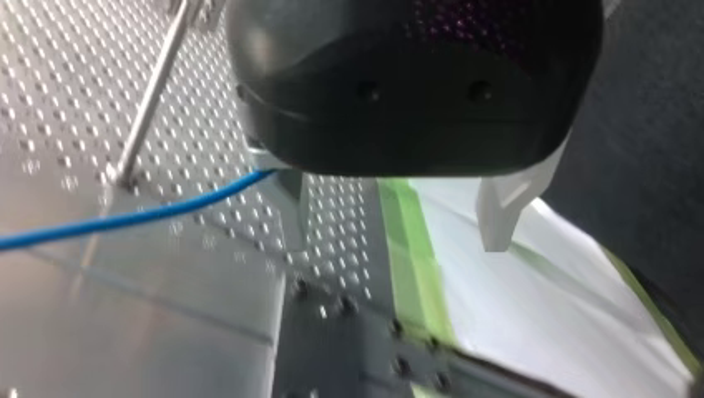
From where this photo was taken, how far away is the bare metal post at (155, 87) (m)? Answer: The bare metal post at (155, 87) sits about 0.271 m away.
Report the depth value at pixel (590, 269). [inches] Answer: Roughly 26.1 in from the viewpoint.
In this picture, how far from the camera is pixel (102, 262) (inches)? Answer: Close to 9.8 in.
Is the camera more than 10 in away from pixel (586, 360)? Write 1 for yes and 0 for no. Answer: 1
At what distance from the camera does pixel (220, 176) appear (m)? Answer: 0.357 m or so.
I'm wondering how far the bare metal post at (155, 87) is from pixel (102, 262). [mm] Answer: 96 mm
